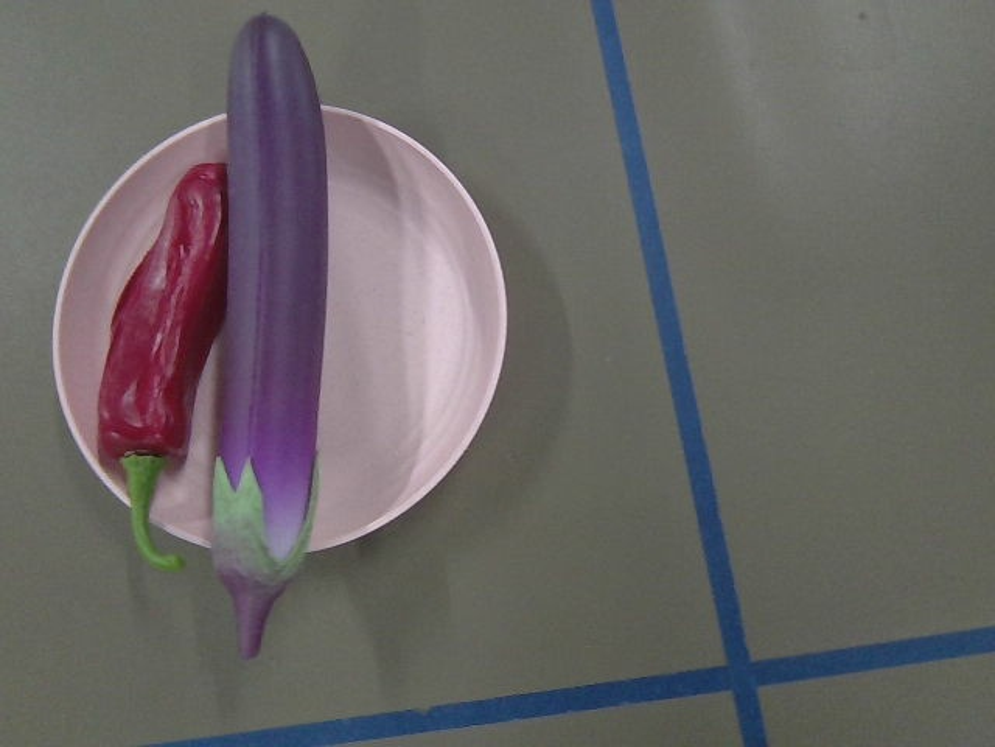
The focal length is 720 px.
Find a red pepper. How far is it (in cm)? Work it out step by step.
Location: (167, 319)
Edges: (132, 529), (192, 168)
Size in pixels = √((192 − 132)² + (529 − 168)²) = 366 px
Actual size ≈ 15.8 cm
Depth = focal length × actual size / size in pixels = 720 × 15.8 / 366 = 31.1 cm
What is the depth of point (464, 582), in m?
0.32
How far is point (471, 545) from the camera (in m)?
0.32
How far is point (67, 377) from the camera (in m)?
0.32
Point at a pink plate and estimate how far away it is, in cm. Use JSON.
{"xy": [415, 284], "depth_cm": 33.3}
